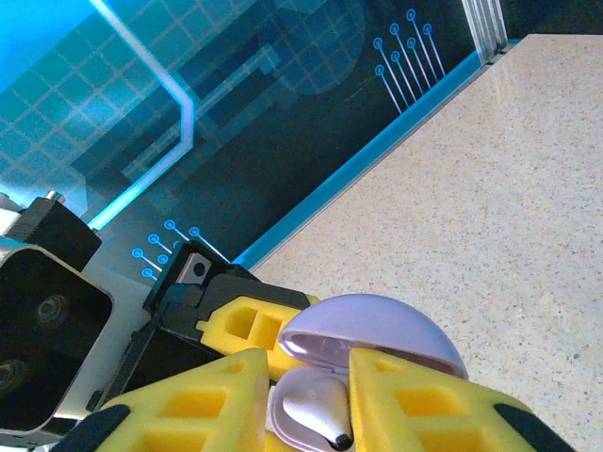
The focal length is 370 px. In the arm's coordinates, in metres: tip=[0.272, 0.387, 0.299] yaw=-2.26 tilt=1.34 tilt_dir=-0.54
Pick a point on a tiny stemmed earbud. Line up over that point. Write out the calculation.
Tiny stemmed earbud: pixel (317, 404)
Spot straight below the gripper: (326, 381)
Offset right in the image: about -0.003 m
Offset up in the image: about -0.005 m
Image right, in the arm's axes = (cos(yaw), sin(yaw)) = (cos(-2.26), sin(-2.26)) = (-0.636, -0.772)
Image up, in the arm's axes = (-sin(yaw), cos(yaw)) = (0.772, -0.636)
Move = offset right * image right + offset up * image up = -0.003 * (-0.636, -0.772) + (-0.005) * (0.772, -0.636) = (-0.002, 0.005) m
Goal = tip + move = (0.272, 0.387) + (-0.002, 0.005) = (0.270, 0.392) m
Distance to move = sqrt((-0.002)^2 + 0.005^2) = 0.005 m
Lined up already (within 0.02 m)? 0.005 < 0.02, so yes
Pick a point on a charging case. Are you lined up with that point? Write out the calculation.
Charging case: pixel (318, 336)
Spot straight below the gripper: (326, 381)
Offset right in the image: about 0.003 m
Offset up in the image: about 0.008 m
Image right, in the arm's axes = (cos(yaw), sin(yaw)) = (cos(-2.26), sin(-2.26)) = (-0.636, -0.772)
Image up, in the arm's axes = (-sin(yaw), cos(yaw)) = (0.772, -0.636)
Move = offset right * image right + offset up * image up = 0.003 * (-0.636, -0.772) + 0.008 * (0.772, -0.636) = (0.004, -0.007) m
Goal = tip + move = (0.272, 0.387) + (0.004, -0.007) = (0.276, 0.380) m
Distance to move = sqrt(0.004^2 + (-0.007)^2) = 0.008 m
Lined up (within 0.02 m)? 0.008 < 0.02, so yes
